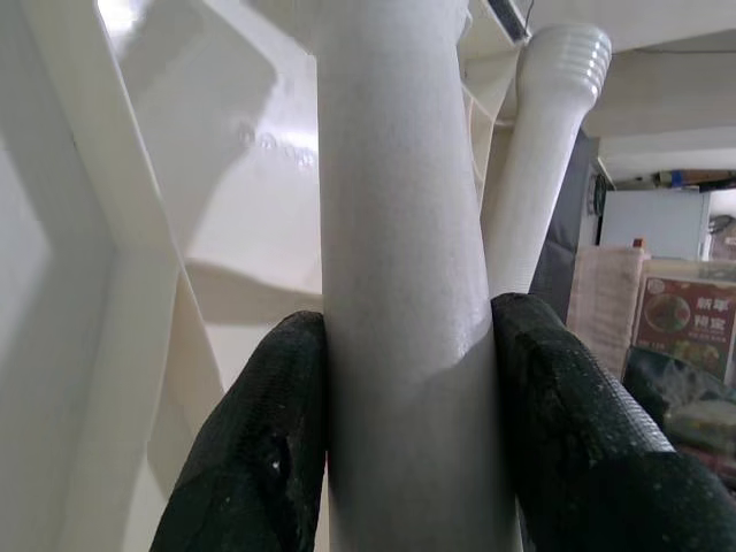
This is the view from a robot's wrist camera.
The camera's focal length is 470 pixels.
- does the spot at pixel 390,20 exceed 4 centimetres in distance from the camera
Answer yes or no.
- yes
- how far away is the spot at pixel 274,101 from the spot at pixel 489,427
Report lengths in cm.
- 15.0 centimetres
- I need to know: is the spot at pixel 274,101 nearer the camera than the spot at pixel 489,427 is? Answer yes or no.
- no
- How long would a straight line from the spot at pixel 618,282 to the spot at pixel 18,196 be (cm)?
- 123.3 centimetres
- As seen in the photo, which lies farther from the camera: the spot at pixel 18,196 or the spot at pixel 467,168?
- the spot at pixel 18,196
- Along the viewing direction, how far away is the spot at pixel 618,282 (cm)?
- 113.4 centimetres
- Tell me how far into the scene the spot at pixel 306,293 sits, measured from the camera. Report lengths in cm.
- 20.7 centimetres
